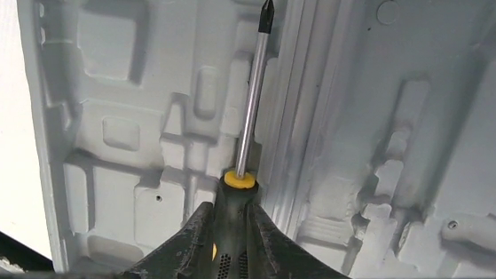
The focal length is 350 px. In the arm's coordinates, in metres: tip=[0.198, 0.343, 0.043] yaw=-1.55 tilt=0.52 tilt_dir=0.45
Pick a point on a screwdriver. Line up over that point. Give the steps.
Screwdriver: pixel (237, 188)
Going straight down, the gripper lands at: (232, 199)
Offset right in the image ~ 0.001 m
Offset up in the image ~ 0.004 m
Image right, in the arm's axes = (cos(yaw), sin(yaw)) = (cos(-1.55), sin(-1.55)) = (0.021, -1.000)
Image up, in the arm's axes = (-sin(yaw), cos(yaw)) = (1.000, 0.021)
Move = offset right * image right + offset up * image up = 0.001 * (0.021, -1.000) + 0.004 * (1.000, 0.021) = (0.004, -0.001) m
Target = tip + move = (0.198, 0.343) + (0.004, -0.001) = (0.202, 0.342) m
Distance to move = sqrt(0.004**2 + (-0.001)**2) = 0.004 m
Lined up already (within 0.02 m)? 0.004 < 0.02, so yes
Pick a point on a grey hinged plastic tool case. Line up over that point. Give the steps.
Grey hinged plastic tool case: pixel (383, 159)
Going straight down, the gripper lands at: (232, 199)
Offset right in the image ~ 0.062 m
Offset up in the image ~ 0.020 m
Image right, in the arm's axes = (cos(yaw), sin(yaw)) = (cos(-1.55), sin(-1.55)) = (0.021, -1.000)
Image up, in the arm's axes = (-sin(yaw), cos(yaw)) = (1.000, 0.021)
Move = offset right * image right + offset up * image up = 0.062 * (0.021, -1.000) + 0.020 * (1.000, 0.021) = (0.021, -0.062) m
Target = tip + move = (0.198, 0.343) + (0.021, -0.062) = (0.219, 0.281) m
Distance to move = sqrt(0.021**2 + (-0.062)**2) = 0.065 m
Lined up already (within 0.02 m)? 0.065 >= 0.02, so no
